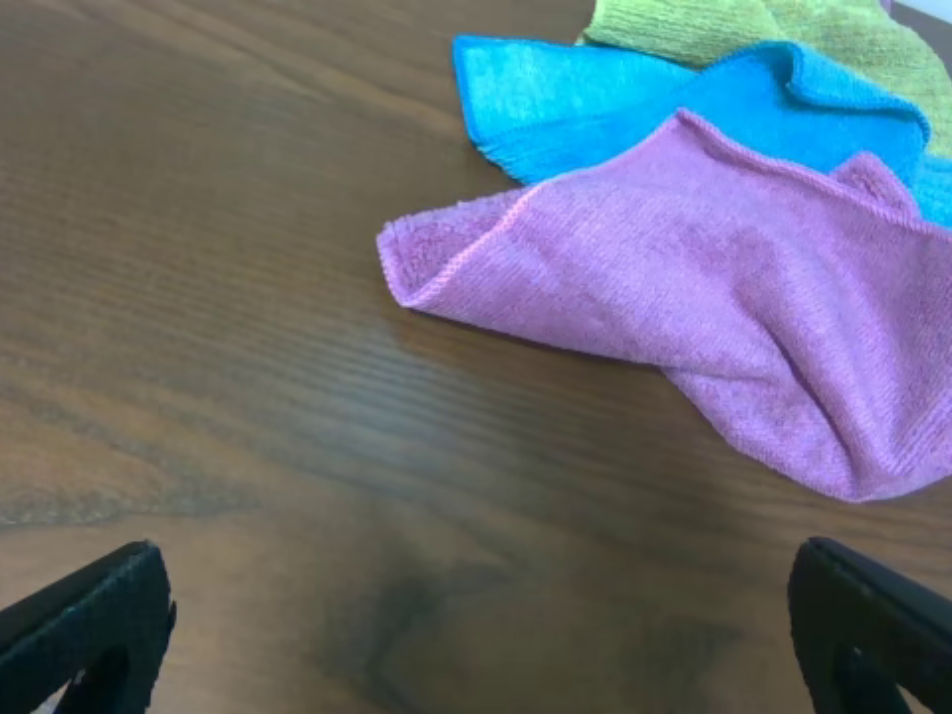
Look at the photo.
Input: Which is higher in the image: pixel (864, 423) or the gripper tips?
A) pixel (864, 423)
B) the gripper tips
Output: A
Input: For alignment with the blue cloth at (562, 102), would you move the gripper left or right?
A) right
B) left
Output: A
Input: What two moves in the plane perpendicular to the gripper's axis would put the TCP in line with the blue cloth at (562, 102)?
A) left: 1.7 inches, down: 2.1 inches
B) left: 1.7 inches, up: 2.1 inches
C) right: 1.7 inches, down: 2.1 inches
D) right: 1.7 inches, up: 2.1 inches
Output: D
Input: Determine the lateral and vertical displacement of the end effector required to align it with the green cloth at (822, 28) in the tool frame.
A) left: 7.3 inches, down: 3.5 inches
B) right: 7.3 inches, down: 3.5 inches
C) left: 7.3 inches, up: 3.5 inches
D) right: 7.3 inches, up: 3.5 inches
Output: D
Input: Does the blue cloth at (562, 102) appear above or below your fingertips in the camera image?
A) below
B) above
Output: B
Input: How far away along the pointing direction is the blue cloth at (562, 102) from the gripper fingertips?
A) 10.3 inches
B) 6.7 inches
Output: A
